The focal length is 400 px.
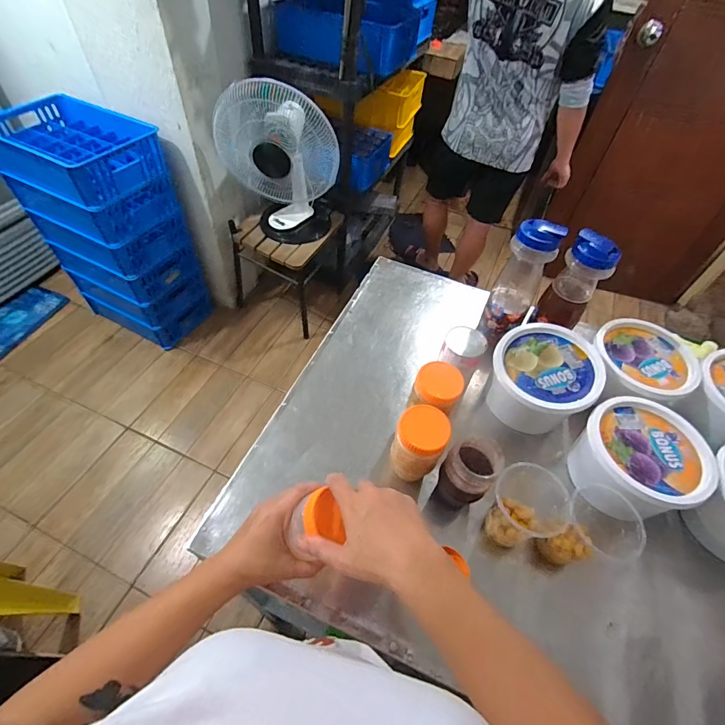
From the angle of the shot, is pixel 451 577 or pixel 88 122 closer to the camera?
pixel 451 577

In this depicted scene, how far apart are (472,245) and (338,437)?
66.80 inches

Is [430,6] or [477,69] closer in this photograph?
[477,69]

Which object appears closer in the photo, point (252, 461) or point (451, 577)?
point (451, 577)

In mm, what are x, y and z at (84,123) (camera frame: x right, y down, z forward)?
(-1050, -906, 1498)

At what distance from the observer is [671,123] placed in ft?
6.495

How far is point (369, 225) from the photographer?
2532mm

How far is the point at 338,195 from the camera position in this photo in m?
1.944

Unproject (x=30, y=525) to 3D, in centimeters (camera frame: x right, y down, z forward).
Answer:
(-117.6, 57.6, 141.5)

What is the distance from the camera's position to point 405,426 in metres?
0.556

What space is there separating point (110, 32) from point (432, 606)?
5.875 feet

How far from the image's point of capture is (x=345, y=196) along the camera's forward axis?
1995mm

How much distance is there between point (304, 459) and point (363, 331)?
31.6 cm

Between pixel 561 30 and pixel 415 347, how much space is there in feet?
4.064

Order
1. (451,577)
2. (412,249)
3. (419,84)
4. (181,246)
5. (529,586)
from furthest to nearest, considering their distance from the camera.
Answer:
(412,249) > (419,84) > (181,246) > (529,586) > (451,577)

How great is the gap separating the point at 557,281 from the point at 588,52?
1137mm

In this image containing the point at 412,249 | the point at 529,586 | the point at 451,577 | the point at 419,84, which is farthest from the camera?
the point at 412,249

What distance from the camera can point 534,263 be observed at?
730 millimetres

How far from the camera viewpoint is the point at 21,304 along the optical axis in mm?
1927

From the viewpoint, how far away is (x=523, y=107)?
144.5 centimetres

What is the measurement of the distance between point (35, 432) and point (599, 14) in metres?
2.521

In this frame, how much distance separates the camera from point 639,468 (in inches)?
22.83

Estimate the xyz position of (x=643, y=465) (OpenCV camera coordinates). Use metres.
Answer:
(0.415, 0.152, 0.584)
